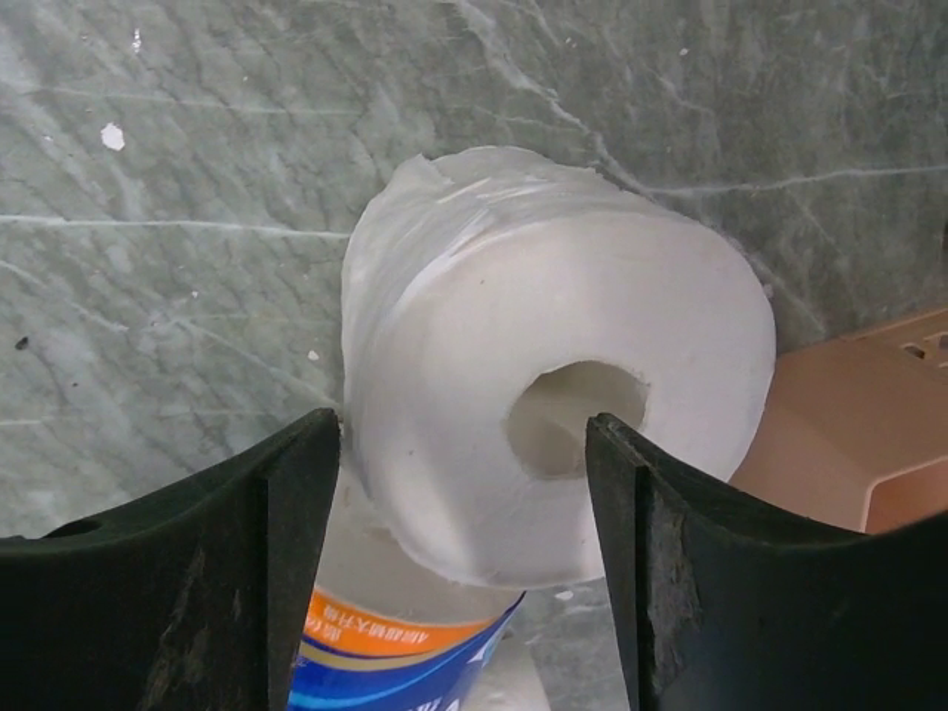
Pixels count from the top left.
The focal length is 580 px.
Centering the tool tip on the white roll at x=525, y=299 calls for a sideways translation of 1 centimeter right.
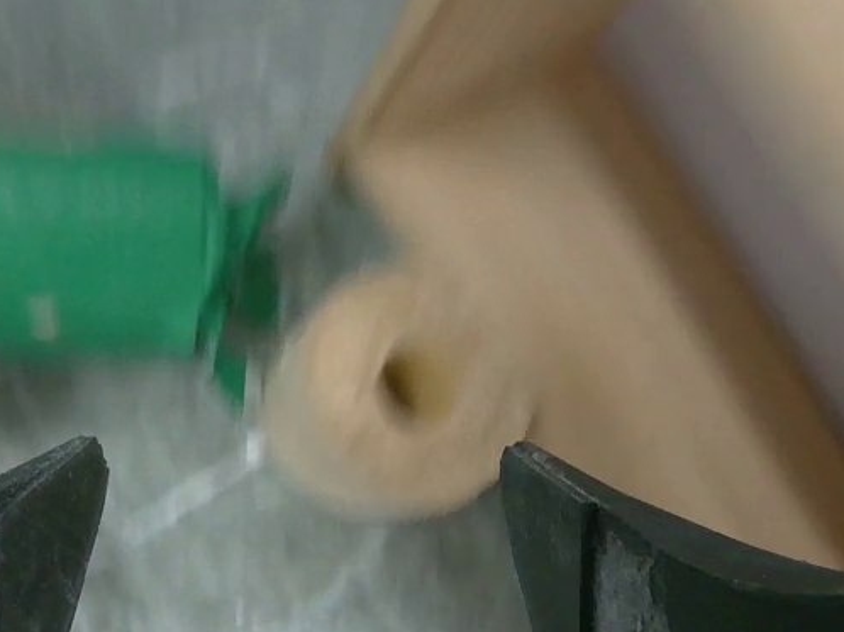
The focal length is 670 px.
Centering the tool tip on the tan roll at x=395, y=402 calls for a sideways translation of 3 centimeters right.
